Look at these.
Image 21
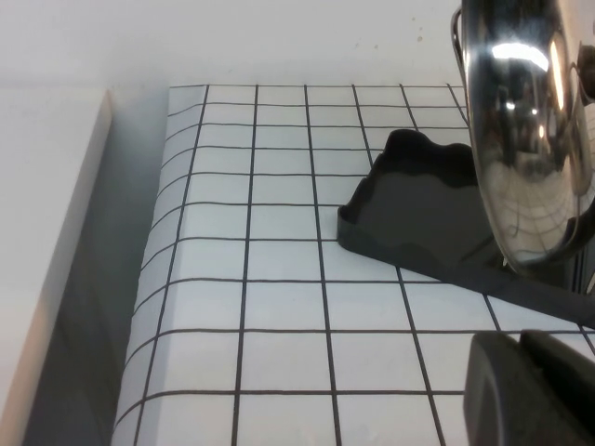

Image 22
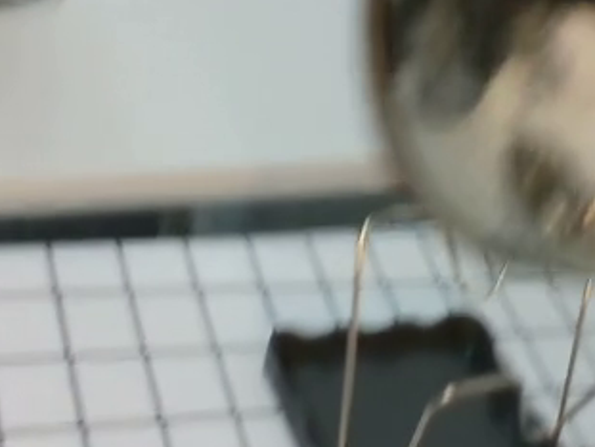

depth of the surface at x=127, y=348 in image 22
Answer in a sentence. Looking through the camera, the surface at x=127, y=348 in image 22 is about 65.0 cm away.
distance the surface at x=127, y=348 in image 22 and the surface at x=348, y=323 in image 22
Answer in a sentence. The surface at x=348, y=323 in image 22 lies at a distance from the surface at x=127, y=348 in image 22 of about 13.7 cm.
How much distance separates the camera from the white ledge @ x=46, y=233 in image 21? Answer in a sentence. The camera is separated from the white ledge @ x=46, y=233 in image 21 by 42.6 cm.
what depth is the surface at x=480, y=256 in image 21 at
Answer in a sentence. The distance from the camera to the surface at x=480, y=256 in image 21 is 39.9 cm.
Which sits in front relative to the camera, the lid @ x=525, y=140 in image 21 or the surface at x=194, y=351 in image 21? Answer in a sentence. Of the lid @ x=525, y=140 in image 21 and the surface at x=194, y=351 in image 21, the lower depth value goes to the lid @ x=525, y=140 in image 21.
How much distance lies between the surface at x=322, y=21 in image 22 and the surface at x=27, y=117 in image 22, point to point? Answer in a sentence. Going straight from the surface at x=322, y=21 in image 22 to the surface at x=27, y=117 in image 22 covers 28.8 cm.
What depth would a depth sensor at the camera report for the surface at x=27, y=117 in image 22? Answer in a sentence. Measured from the camera, the surface at x=27, y=117 in image 22 is 80.9 cm away.
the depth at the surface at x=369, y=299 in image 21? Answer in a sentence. The depth at the surface at x=369, y=299 in image 21 is 35.7 cm.
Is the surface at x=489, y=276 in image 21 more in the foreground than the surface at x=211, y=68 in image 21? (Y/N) Y.
